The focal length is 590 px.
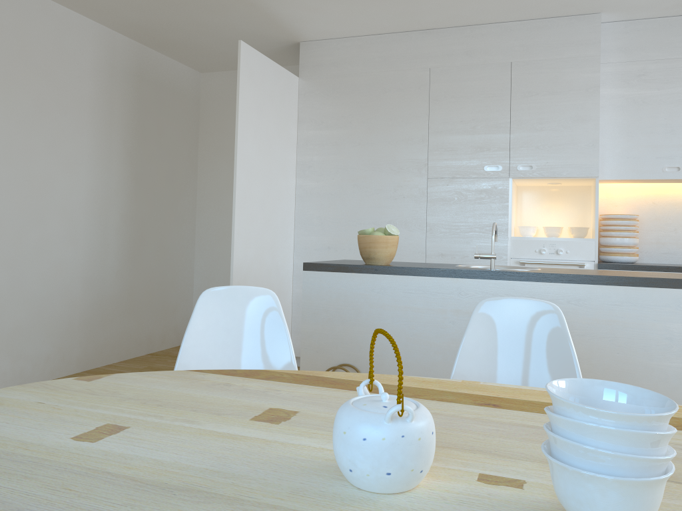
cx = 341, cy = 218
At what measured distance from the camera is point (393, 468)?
0.77m

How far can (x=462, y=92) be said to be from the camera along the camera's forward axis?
4.43m

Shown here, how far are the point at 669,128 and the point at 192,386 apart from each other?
3.97 meters

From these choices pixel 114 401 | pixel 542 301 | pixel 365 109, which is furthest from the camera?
pixel 365 109

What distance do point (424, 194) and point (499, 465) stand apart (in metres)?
3.65

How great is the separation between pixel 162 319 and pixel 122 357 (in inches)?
22.7

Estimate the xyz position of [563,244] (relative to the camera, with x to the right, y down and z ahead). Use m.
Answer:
(1.57, 0.19, 4.16)

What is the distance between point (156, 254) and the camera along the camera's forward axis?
5.32 meters

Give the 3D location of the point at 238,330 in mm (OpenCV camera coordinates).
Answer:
(-342, 375, 1971)

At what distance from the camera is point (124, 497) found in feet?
2.50

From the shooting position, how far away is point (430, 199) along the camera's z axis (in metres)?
4.48

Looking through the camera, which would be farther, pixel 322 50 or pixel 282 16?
pixel 322 50

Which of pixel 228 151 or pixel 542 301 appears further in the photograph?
pixel 228 151

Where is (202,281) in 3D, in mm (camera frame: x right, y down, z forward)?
(-1368, 629, 5836)

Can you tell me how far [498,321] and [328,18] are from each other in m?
3.16

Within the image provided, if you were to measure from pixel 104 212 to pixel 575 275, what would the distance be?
365 cm

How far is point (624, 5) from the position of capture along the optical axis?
13.1 feet

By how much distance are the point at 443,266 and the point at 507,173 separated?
67.1 inches

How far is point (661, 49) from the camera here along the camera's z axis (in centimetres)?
416

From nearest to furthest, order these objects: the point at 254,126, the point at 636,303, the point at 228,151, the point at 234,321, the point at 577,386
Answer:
the point at 577,386 < the point at 234,321 < the point at 636,303 < the point at 254,126 < the point at 228,151

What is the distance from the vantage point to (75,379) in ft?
4.48

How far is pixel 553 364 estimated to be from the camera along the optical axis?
1765 mm

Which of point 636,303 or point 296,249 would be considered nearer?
point 636,303
